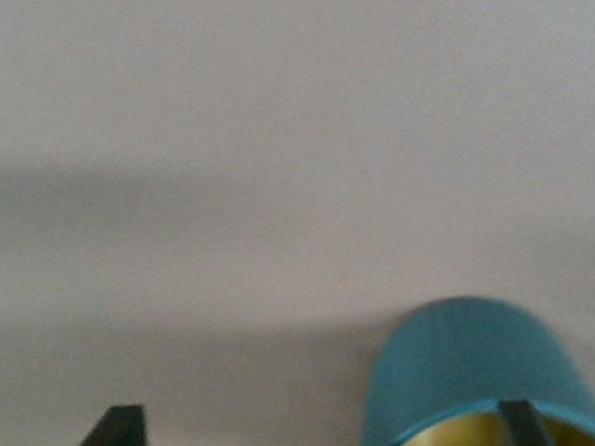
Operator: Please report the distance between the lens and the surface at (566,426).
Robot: 23.9 cm.
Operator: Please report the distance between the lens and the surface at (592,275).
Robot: 25.8 cm.
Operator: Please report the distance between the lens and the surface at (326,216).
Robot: 26.9 cm.
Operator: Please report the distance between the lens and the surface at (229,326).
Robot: 28.3 cm.
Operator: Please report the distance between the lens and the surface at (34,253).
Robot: 29.0 cm.
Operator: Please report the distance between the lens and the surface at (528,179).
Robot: 25.4 cm.
